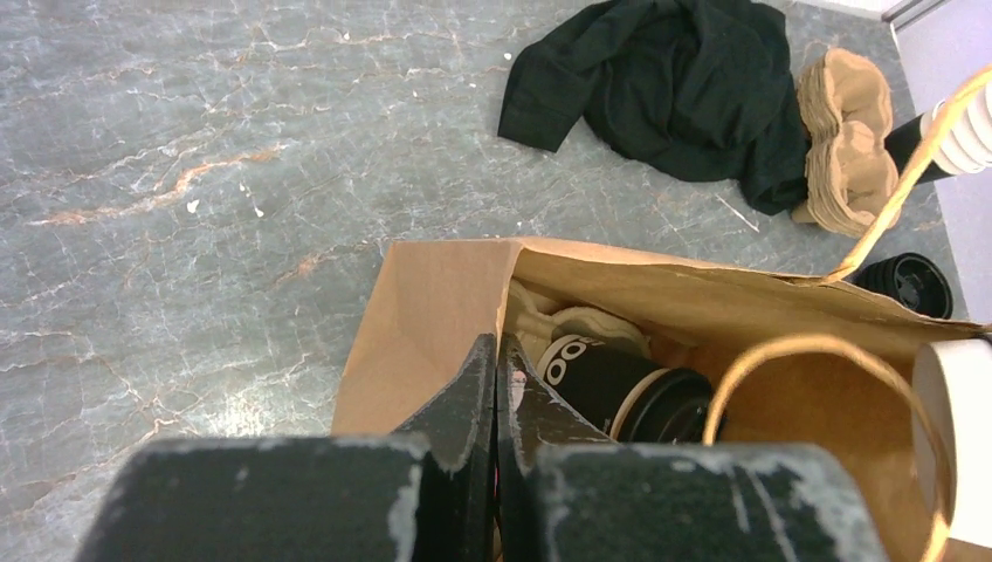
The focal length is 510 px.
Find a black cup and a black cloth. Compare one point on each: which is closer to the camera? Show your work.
Black cup: pixel (903, 278), depth ≈ 59.2 cm
Black cloth: pixel (666, 69), depth ≈ 50.4 cm
Compare the depths: 50.4 < 59.2
Closer: black cloth
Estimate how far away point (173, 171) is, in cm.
39.3
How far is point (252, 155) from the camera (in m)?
0.415
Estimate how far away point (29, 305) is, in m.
0.346
